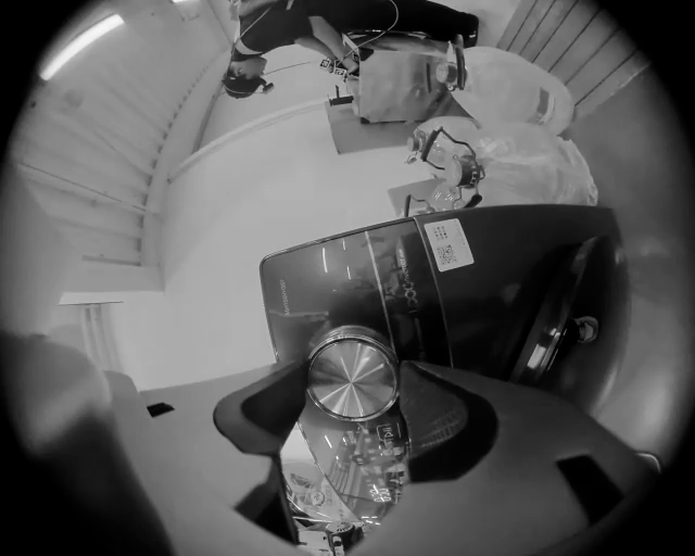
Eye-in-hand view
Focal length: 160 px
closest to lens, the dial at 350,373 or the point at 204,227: The dial at 350,373.
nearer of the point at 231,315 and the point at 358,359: The point at 358,359.
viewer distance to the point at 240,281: 101.7 cm.
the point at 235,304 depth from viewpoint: 101.2 cm.
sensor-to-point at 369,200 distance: 100.6 cm.
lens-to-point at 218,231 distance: 104.5 cm.
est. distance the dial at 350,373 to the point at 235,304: 123.9 cm.
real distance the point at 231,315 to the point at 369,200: 125.3 cm.
